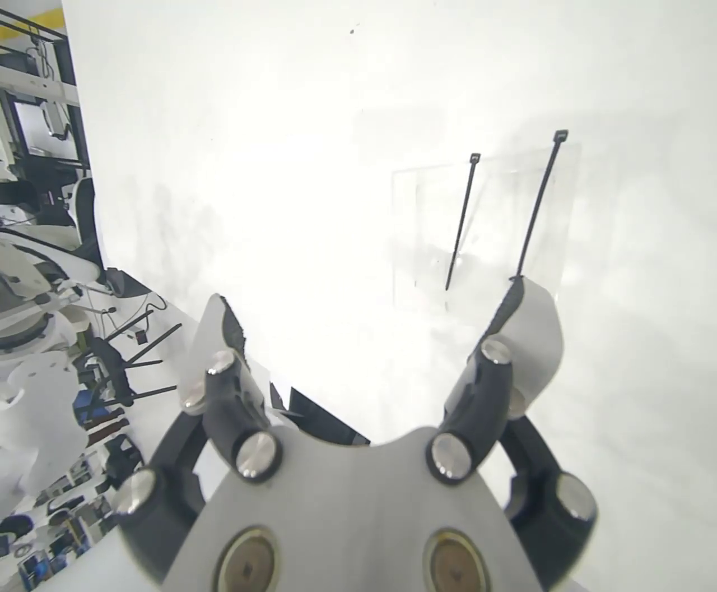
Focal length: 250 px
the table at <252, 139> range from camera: 263 millimetres.
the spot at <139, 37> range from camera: 307 millimetres.
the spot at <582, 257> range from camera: 154 millimetres.
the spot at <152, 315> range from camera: 1967 millimetres.
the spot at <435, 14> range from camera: 160 millimetres.
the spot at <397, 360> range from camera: 237 millimetres.
